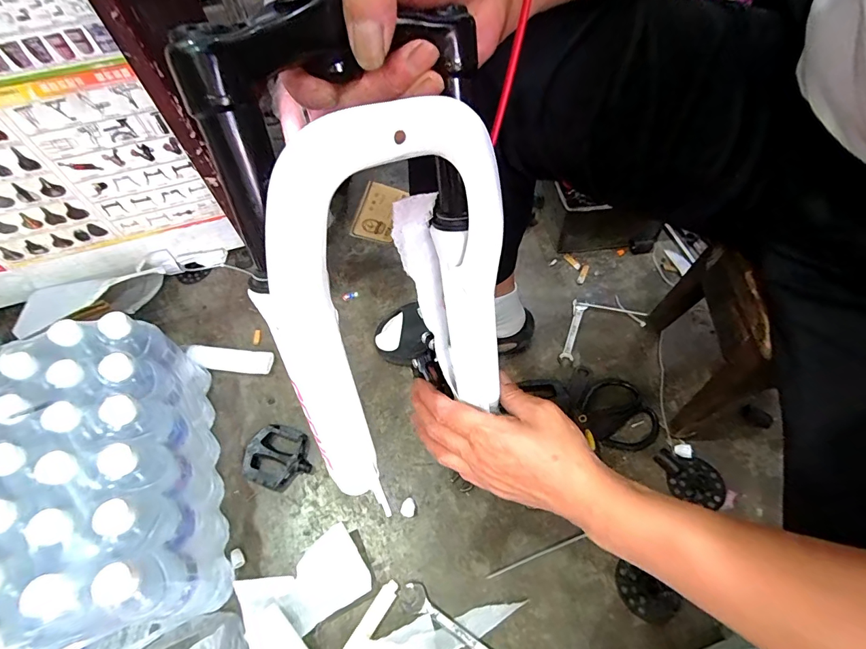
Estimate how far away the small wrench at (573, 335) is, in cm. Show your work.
Edge pixels: (581, 301), (565, 361)
Physical size across the view: about 11.2 cm
Size in pixels = sqrt((581 - 565)^2 + (361 - 301)^2) = 62 px
Focal length: about 410 px
Depth = focal length * physical size / size in pixels = 410 * 11.2 / 62 = 74.1 cm
